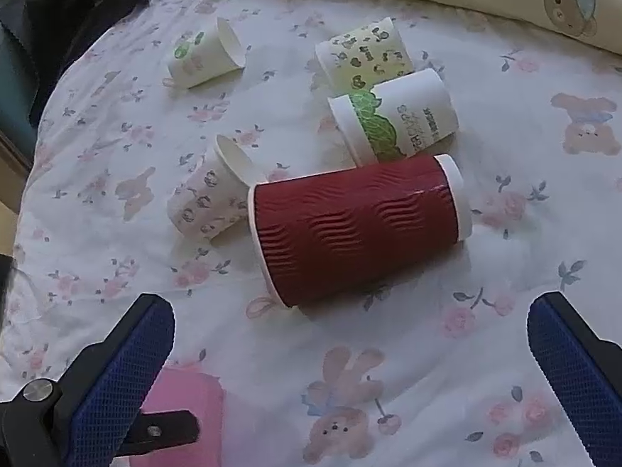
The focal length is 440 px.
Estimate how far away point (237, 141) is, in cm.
43.1
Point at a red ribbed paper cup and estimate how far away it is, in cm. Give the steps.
Pixel: (330, 232)
Endpoints: (257, 249), (468, 206)
Span in pixels = sqrt((468 - 257)^2 + (249 - 206)^2) = 215 px
Physical span: about 12.8 cm
Depth = focal length * physical span / span in pixels = 440 * 12.8 / 215 = 26.2 cm
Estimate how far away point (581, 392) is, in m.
0.080
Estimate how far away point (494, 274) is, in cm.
26.2
